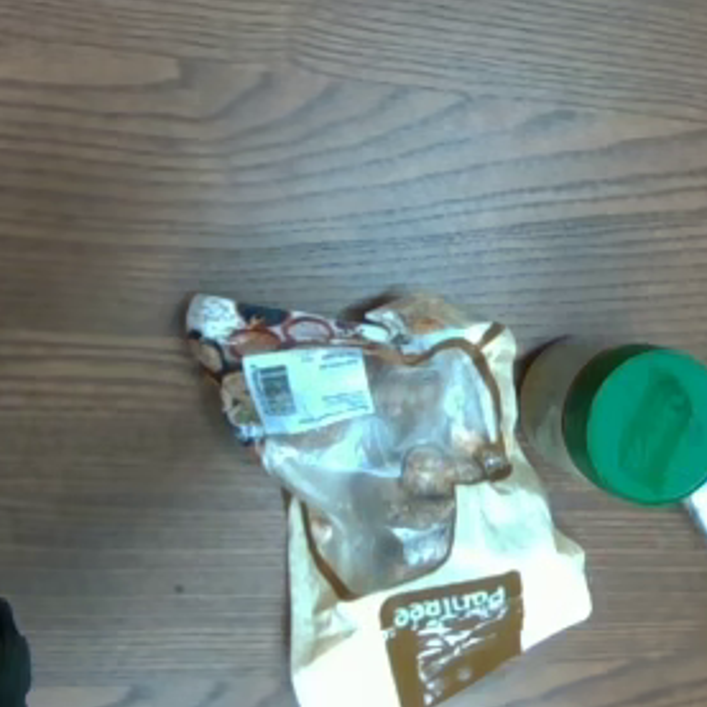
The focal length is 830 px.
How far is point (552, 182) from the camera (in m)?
0.410
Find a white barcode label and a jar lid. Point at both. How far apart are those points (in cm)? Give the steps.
White barcode label: at (305, 381), depth ≈ 34.6 cm
Jar lid: at (644, 404), depth ≈ 34.1 cm
Gap in the image plane ≈ 14.0 cm
Depth gap = 34.6 - 34.1 = 0.5 cm
Total distance = √(gap in the image plane² + depth gap²) = √(14.0² + 0.5²) = 14.0 cm
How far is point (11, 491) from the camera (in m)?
0.362
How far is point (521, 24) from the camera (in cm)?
39.9
